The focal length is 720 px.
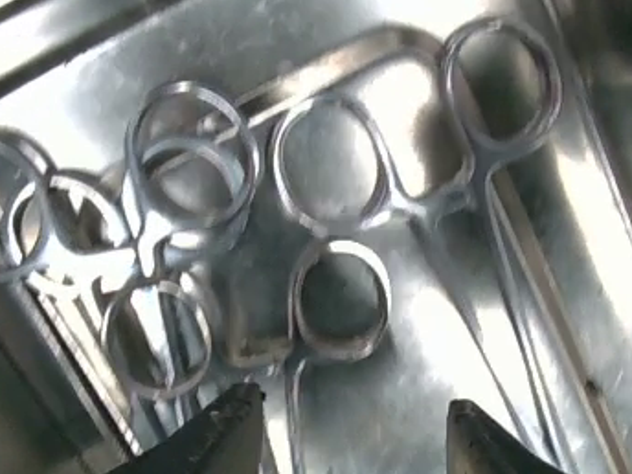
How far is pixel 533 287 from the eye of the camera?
17.4 centimetres

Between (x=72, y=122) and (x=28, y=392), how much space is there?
0.061 meters

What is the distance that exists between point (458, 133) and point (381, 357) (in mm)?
56

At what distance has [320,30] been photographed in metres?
0.161

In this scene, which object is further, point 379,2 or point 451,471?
point 379,2

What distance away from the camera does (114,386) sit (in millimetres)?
168

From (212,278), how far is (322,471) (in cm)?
5.7

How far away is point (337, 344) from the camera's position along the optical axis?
0.172 m

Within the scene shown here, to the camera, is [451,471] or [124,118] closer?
[451,471]

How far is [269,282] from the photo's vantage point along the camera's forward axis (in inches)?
6.62

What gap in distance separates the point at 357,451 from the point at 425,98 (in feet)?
0.285

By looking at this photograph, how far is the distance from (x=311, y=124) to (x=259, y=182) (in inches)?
0.68

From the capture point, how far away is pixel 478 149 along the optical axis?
0.551ft

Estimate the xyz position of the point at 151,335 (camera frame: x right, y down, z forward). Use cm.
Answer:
(-3.8, 2.3, 16.7)

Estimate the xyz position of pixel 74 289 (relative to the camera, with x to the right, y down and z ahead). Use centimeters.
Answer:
(-5.3, 1.2, 16.2)

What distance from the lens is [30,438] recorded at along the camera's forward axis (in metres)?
0.161

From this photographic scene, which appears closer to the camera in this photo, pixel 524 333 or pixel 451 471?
pixel 451 471

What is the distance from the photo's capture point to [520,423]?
0.180 metres

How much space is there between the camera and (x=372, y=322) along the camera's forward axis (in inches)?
6.77

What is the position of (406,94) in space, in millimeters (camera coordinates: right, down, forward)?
(20, -32, 164)

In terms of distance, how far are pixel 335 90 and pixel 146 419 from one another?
0.088 m
